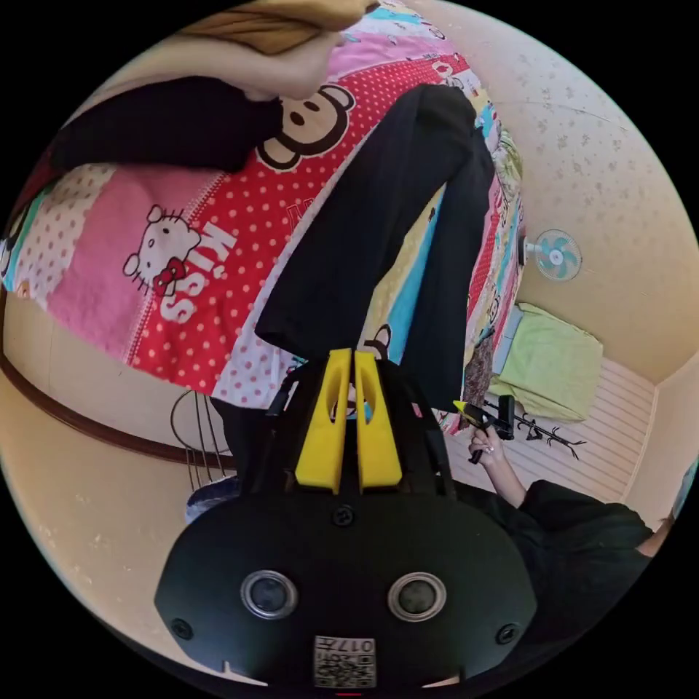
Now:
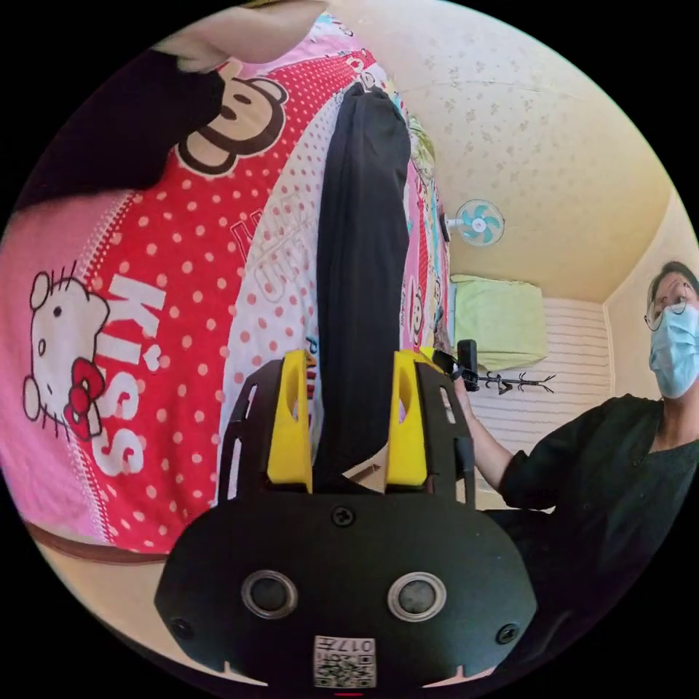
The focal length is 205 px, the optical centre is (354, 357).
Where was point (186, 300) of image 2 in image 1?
[248, 247]
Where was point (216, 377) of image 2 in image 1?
[252, 295]
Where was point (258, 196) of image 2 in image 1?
[312, 188]
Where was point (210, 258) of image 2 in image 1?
[268, 225]
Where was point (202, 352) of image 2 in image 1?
[249, 278]
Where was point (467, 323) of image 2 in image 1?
[521, 356]
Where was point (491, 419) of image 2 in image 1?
[510, 461]
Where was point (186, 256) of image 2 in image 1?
[253, 221]
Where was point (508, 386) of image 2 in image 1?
[538, 435]
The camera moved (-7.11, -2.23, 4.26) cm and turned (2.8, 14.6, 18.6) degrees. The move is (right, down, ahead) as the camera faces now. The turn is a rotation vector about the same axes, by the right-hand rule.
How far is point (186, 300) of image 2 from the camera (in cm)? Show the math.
In image 1: (248, 247)
Lens distortion: too large to triangulate
Depth ≈ 9.1 cm
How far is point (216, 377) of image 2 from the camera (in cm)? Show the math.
In image 1: (252, 295)
Lens distortion: too large to triangulate
Depth ≈ 10.9 cm
